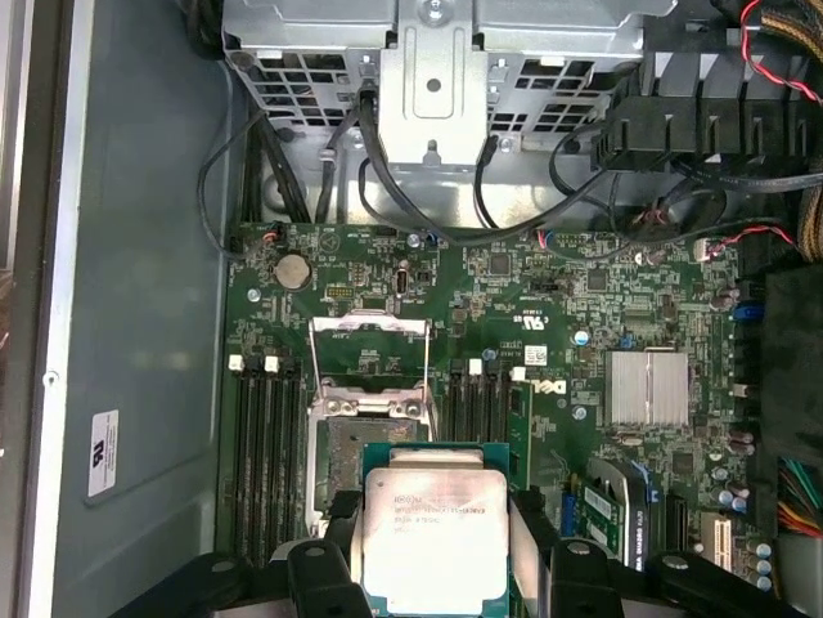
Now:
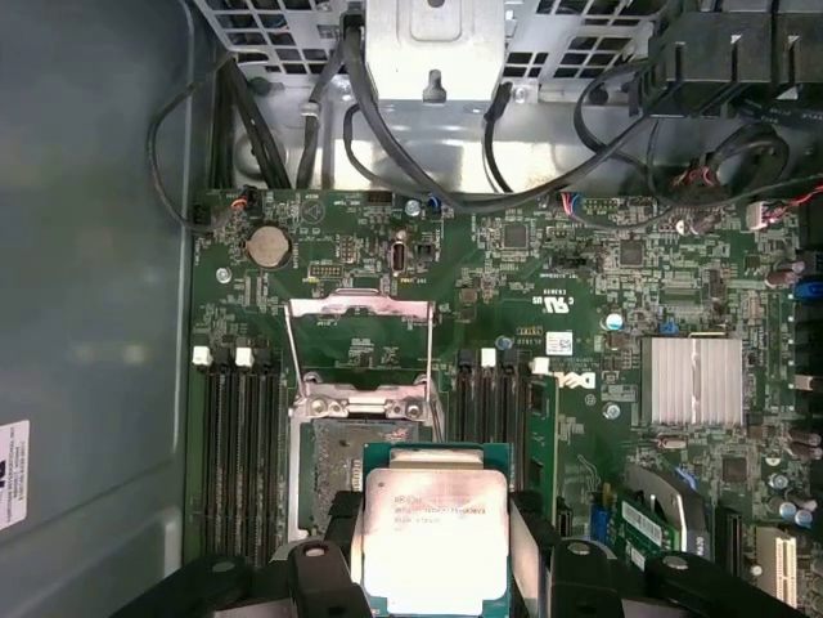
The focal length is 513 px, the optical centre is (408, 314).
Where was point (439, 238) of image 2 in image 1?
[435, 266]
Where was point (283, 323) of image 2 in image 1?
[305, 336]
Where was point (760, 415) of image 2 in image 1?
[705, 417]
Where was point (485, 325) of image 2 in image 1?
[473, 339]
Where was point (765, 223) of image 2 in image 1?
[709, 256]
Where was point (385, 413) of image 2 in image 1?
[388, 413]
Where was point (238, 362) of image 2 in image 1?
[266, 368]
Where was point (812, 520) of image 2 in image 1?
[746, 506]
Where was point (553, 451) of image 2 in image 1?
[527, 445]
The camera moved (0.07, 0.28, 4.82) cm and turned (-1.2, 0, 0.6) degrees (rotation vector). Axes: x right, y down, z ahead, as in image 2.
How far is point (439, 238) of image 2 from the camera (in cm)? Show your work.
Same point in image 1: (435, 266)
Lens distortion: small
Corrected for the turn = (435, 266) rotated by (1.2, 0, -0.6) degrees = (434, 255)
Disparity in y = 255 - 238 = 17 px
Pixels from centre = 255 - 314 = -59 px
Depth = (focal length * move down - pixels from centre * move ahead) / disparity = (513 * 0.28 - (-59) * 4.82) / 17 = (143.64 - (-284.38)) / 17 = 428.02 / 17 = 25.2 cm
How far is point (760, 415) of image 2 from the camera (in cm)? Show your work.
Same point in image 1: (705, 417)
Lens distortion: small
Corrected for the turn = (705, 417) rotated by (1.2, 0, -0.6) degrees = (705, 403)
Disparity in x = 705 - 760 = -55 px
Pixels from centre = 705 - 408 = 297 px
Depth = (focal length * move right - pixels from centre * move ahead) / disparity = (513 * 0.07 - 297 * 4.82) / (-55) = (35.91 - 1431.54) / (-55) = -1395.63 / (-55) = 25.4 cm
